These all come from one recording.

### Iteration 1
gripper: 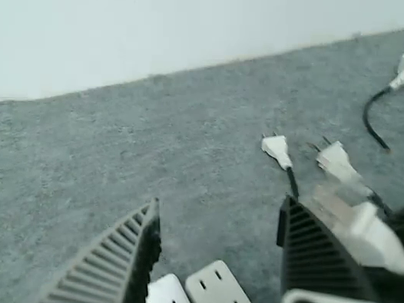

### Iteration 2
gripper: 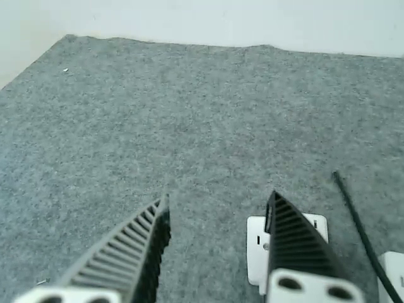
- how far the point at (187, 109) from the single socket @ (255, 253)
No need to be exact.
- 20 centimeters
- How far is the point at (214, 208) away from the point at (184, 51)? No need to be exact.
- 27 centimeters
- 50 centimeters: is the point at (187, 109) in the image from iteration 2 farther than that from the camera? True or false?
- false
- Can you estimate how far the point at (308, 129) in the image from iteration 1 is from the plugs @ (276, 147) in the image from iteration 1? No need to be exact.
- 6 centimeters
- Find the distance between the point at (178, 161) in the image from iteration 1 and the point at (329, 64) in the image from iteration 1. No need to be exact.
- 26 centimeters
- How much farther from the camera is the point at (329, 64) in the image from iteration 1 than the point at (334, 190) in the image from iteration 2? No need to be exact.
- 21 centimeters
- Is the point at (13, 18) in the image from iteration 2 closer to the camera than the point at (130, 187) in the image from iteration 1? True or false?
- false
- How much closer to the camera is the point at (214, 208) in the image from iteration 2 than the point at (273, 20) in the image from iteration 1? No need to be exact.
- 20 centimeters
